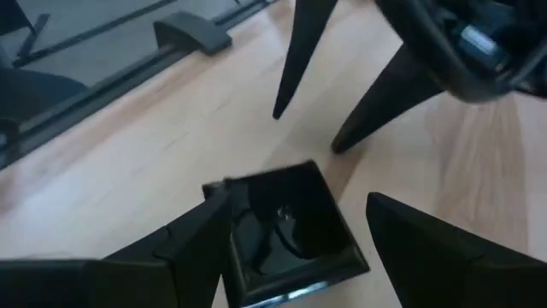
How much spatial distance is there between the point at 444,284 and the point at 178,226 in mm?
68

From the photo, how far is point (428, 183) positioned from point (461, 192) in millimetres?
18

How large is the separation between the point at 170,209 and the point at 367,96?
0.384ft

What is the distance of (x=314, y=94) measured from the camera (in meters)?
0.19

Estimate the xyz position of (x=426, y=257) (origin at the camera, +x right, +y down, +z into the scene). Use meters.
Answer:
(0.040, 0.027, 0.071)

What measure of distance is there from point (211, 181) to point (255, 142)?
1.34 inches

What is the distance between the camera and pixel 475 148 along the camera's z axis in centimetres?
16.8

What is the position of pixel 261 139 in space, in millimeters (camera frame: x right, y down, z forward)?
(-7, -9, 156)

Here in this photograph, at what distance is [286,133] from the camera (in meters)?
0.16

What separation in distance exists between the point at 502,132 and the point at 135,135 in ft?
0.75

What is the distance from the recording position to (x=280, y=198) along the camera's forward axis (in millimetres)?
132

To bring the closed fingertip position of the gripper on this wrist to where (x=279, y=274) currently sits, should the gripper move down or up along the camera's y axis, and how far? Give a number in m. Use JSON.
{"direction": "down", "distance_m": 0.029}

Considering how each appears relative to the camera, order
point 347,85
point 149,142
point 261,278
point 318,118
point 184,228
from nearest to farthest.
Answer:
point 184,228, point 261,278, point 149,142, point 318,118, point 347,85

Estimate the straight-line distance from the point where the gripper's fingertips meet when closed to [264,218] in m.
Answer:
0.02

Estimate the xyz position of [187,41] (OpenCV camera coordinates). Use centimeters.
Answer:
(-6.6, -8.7, 20.8)

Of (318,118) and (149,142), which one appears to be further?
(318,118)

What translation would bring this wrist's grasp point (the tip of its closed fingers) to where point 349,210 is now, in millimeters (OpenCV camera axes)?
(26, 8, 25)

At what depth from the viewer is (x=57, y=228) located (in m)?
0.12

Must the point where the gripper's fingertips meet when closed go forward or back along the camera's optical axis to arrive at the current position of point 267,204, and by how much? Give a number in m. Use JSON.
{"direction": "forward", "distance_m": 0.020}

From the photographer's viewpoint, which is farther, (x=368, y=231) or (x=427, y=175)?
(x=427, y=175)

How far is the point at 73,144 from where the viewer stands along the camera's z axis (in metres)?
0.14

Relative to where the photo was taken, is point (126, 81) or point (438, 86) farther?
point (126, 81)

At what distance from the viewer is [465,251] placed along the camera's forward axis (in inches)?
2.40

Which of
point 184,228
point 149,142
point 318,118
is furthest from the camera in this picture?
point 318,118

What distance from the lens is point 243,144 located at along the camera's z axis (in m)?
0.15

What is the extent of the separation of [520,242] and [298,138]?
12.0 cm

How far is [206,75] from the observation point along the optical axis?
187 mm
